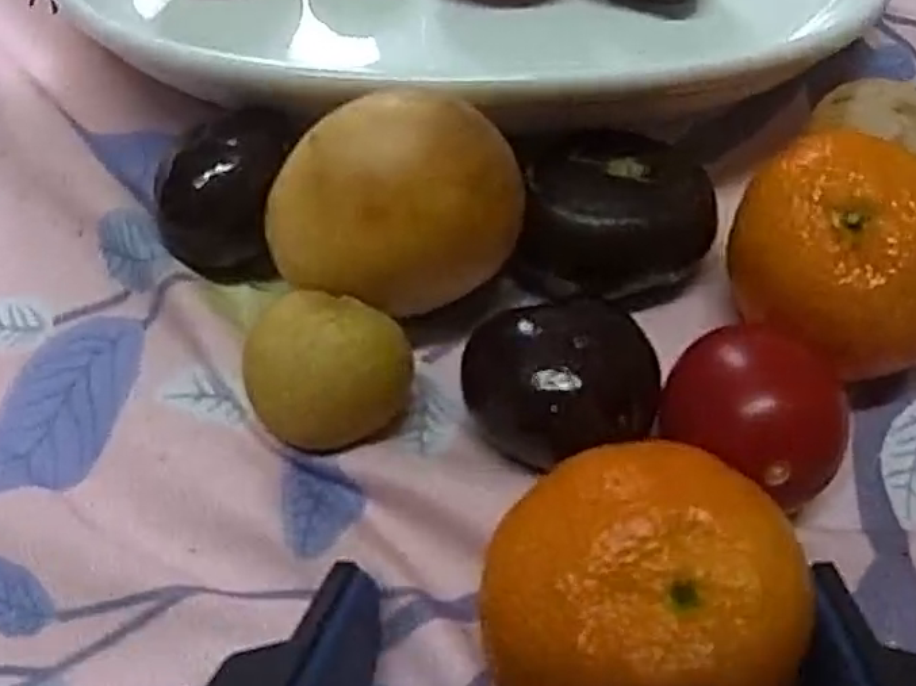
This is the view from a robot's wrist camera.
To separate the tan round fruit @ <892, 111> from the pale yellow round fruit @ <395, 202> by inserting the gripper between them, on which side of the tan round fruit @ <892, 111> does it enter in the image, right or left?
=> left
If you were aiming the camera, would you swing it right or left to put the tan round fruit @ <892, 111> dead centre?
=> right
